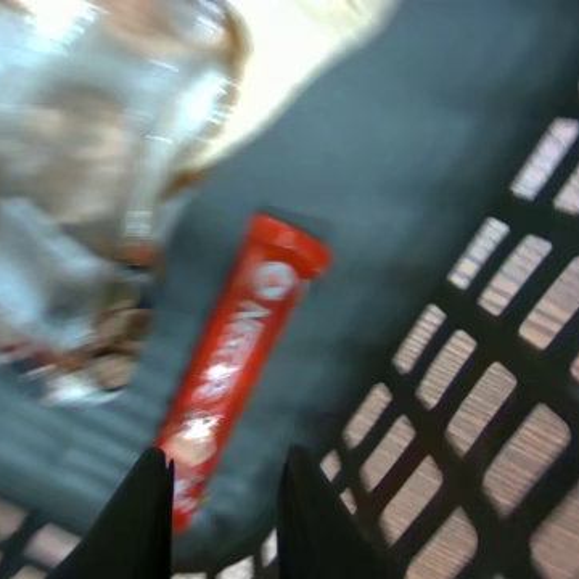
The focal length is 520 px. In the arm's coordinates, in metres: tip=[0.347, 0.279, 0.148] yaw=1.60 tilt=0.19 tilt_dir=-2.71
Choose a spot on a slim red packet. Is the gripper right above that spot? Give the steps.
Slim red packet: at (283, 258)
Spot straight below the gripper: (240, 291)
Error right in the picture ≈ 0.017 m
Error up in the picture ≈ 0.013 m
Picture right, in the arm's axes = (cos(yaw), sin(yaw)) = (cos(1.60), sin(1.60)) = (-0.029, 1.000)
Picture up, in the arm's axes = (-sin(yaw), cos(yaw)) = (-1.000, -0.029)
Move = error right · picture right + error up · picture up = 0.017 · (-0.029, 1.000) + 0.013 · (-1.000, -0.029) = (-0.013, 0.017) m
Target = tip + move = (0.347, 0.279) + (-0.013, 0.017) = (0.334, 0.296) m
Distance to move = √((-0.013)² + 0.017²) = 0.021 m
Lined up (within 0.02 m)? 0.021 ≥ 0.02, so no
